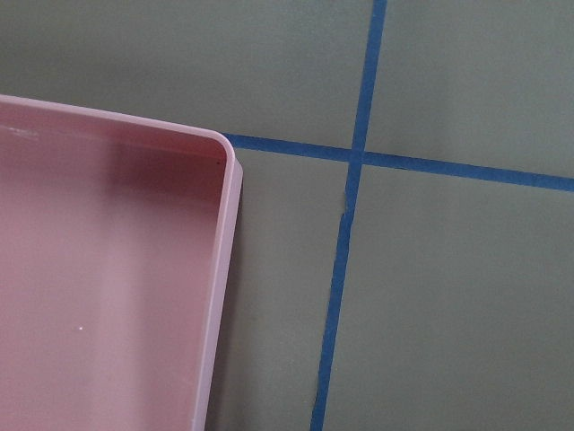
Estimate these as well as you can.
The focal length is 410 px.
> If you measured straight from the surface at (541, 106) to the surface at (408, 357) with a ruler, what would you get?
0.222 meters
> Give the depth of the surface at (395, 147) relative to the camera.
0.323 meters
> Find the depth of the surface at (52, 219).
0.332 meters
> Give the 3D distance separating the surface at (395, 147) and the surface at (426, 16).
0.101 meters
> Please compute the straight-line distance between the surface at (155, 250) and the surface at (51, 296).
0.095 meters
